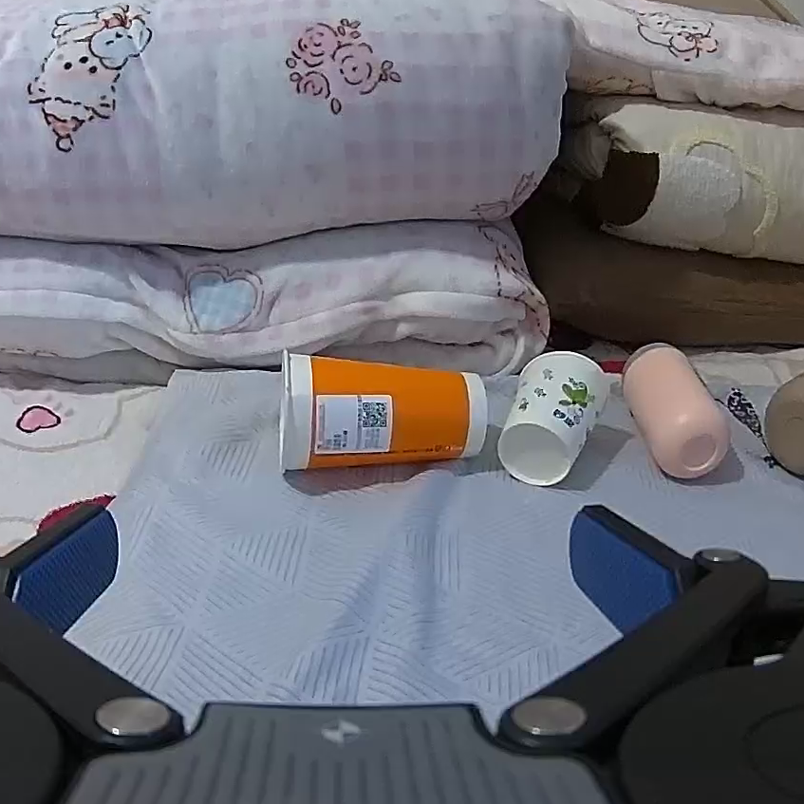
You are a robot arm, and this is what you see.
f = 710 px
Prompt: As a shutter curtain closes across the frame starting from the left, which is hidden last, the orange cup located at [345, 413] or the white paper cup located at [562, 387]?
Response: the white paper cup

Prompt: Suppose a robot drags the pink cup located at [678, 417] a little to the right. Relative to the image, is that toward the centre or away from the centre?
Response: away from the centre

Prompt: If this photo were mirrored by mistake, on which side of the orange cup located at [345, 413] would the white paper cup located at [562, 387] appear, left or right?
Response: left

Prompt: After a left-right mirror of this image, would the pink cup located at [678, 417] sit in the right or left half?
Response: left

